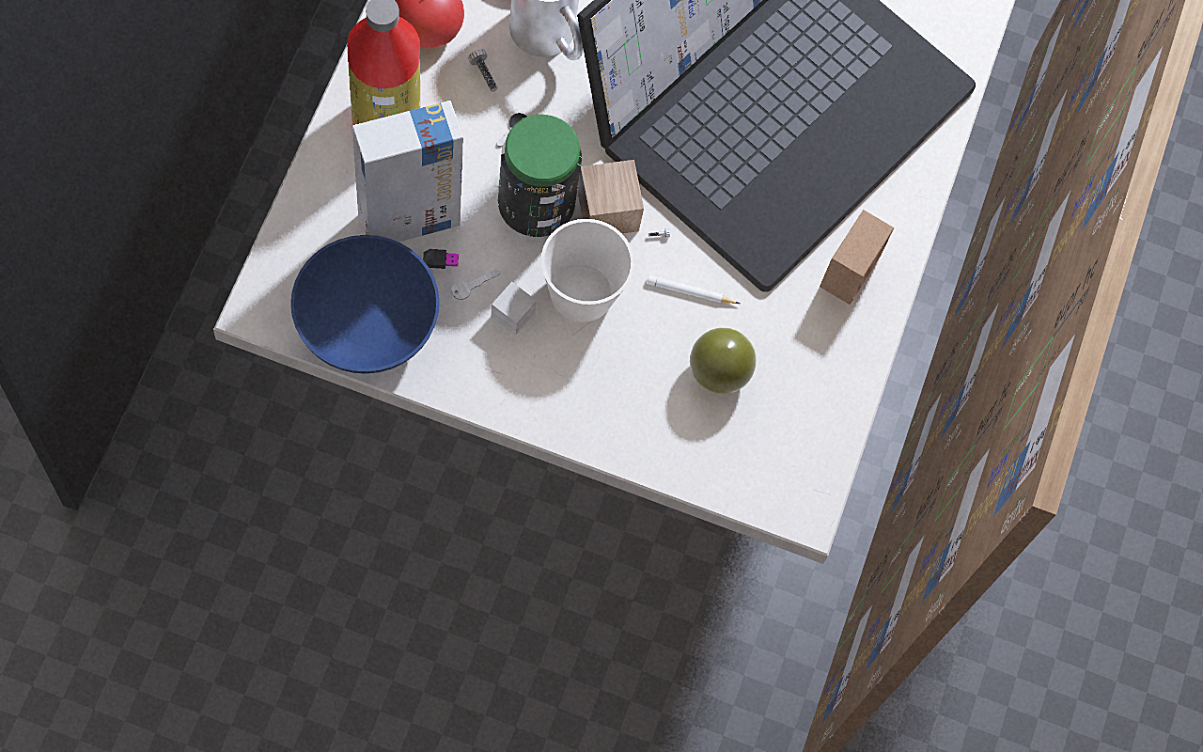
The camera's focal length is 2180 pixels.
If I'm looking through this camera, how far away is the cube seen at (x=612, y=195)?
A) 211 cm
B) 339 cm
A) 211 cm
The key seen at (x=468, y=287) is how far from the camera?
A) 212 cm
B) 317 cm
A) 212 cm
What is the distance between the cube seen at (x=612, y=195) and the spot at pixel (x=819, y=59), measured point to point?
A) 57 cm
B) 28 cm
B) 28 cm
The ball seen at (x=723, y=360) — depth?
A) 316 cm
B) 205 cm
B) 205 cm
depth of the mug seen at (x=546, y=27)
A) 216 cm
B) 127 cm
A) 216 cm
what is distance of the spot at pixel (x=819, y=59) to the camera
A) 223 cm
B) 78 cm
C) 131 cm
A) 223 cm
